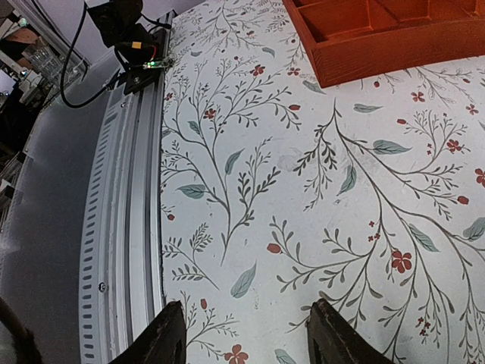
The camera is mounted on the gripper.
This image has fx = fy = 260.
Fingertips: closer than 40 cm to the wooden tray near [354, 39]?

Yes

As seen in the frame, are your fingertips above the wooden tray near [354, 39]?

No

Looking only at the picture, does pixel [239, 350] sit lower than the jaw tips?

Yes

